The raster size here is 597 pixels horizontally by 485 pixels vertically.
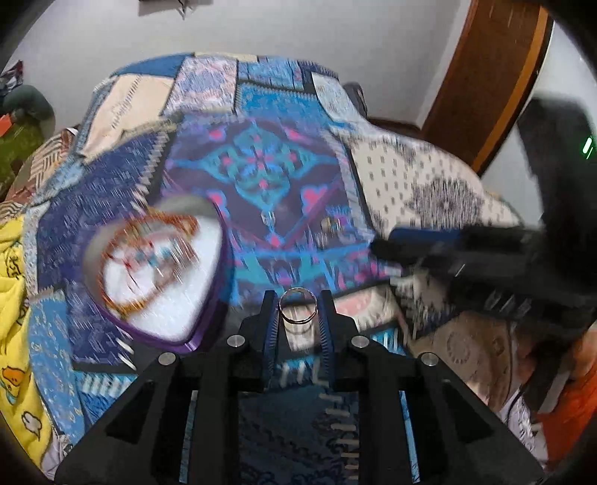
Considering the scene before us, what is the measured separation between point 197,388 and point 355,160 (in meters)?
0.258

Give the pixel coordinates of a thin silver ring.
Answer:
[298,306]

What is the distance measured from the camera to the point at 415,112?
175.0 cm

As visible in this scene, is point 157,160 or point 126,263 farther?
point 157,160

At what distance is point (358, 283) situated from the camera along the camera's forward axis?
16.8 centimetres

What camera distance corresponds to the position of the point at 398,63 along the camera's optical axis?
49.79 inches

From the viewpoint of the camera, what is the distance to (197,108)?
401 mm

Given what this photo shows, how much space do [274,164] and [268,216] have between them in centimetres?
6.0

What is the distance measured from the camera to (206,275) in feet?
0.347

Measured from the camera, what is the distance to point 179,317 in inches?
3.58

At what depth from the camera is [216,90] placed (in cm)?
45.1

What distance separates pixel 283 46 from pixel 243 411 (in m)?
1.571

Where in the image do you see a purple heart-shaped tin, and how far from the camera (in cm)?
(164, 276), 10.9 cm

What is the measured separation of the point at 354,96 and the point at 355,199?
4.750ft

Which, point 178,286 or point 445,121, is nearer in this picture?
point 178,286

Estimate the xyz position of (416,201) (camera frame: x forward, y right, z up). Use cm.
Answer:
(25.3, 14.3, 4.8)

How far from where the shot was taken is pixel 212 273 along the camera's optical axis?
0.107 metres

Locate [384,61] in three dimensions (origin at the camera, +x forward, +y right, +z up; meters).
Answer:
(1.243, 0.641, 1.346)

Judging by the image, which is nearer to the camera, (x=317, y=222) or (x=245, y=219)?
(x=245, y=219)
